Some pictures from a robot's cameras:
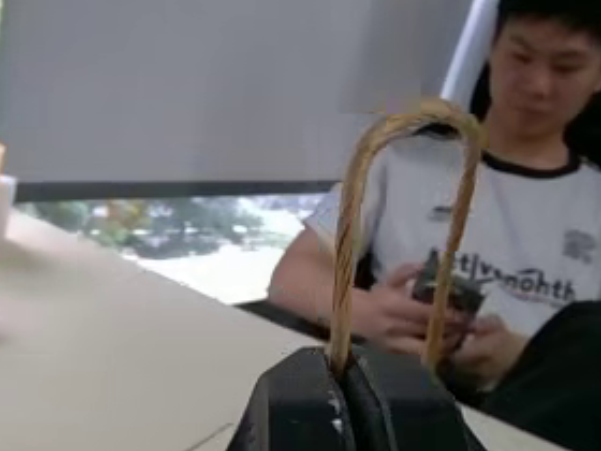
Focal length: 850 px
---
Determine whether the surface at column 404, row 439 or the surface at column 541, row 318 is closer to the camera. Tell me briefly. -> That's the surface at column 404, row 439.
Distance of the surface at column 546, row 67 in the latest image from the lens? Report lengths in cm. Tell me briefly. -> Looks like 99.4cm.
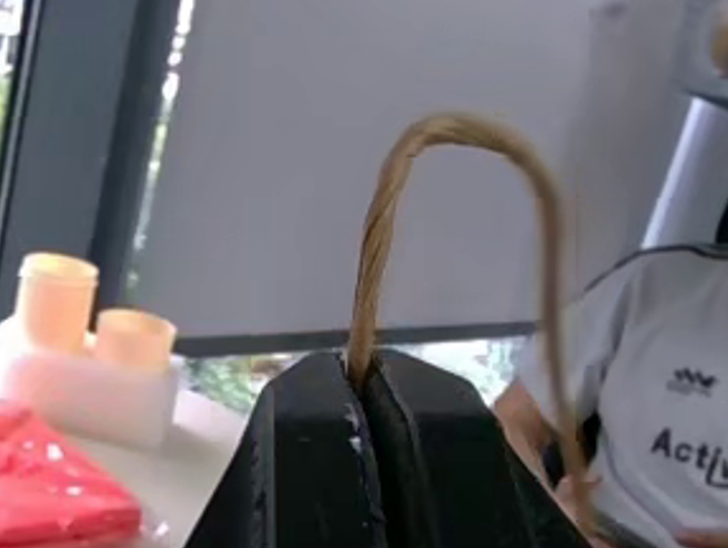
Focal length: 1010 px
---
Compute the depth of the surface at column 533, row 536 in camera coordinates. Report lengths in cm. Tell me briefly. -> It's 6.7cm away.
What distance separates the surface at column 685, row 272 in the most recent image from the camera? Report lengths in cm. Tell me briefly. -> It's roughly 103.9cm from the lens.
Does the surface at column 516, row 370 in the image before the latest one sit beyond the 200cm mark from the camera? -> no
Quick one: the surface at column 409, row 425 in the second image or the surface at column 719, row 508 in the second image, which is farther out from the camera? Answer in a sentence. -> My answer is the surface at column 719, row 508 in the second image.
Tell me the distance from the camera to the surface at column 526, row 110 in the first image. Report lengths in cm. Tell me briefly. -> Somewhere near 101.2cm.
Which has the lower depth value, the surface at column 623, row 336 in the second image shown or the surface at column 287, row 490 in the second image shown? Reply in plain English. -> Closer: the surface at column 287, row 490 in the second image shown
